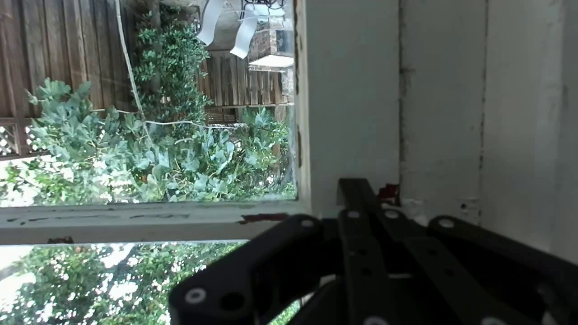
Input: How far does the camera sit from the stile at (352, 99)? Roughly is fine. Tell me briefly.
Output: The range from the camera to the stile at (352, 99) is 16 cm.
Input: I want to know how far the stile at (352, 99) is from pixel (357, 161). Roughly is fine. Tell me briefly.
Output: The distance of the stile at (352, 99) from pixel (357, 161) is about 3 cm.
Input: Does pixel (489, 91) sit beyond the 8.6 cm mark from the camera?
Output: yes
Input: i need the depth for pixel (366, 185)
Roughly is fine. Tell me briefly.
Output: In this image, the depth of pixel (366, 185) is roughly 16 cm.
